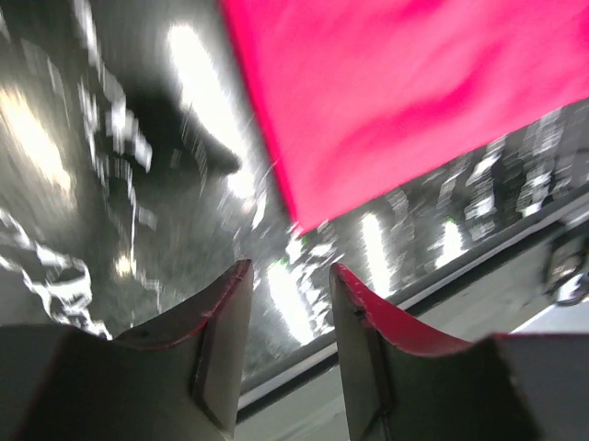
- What distance is the spot at (184, 154) from the camera at?
1) 175mm
2) 634mm
3) 333mm
- 1
- Depth estimate for the spot at (142, 153), please.
1) 246mm
2) 534mm
3) 362mm
4) 167mm
- 4
- Depth reading at the spot at (169, 381)?
1) 35mm
2) 53mm
- 2
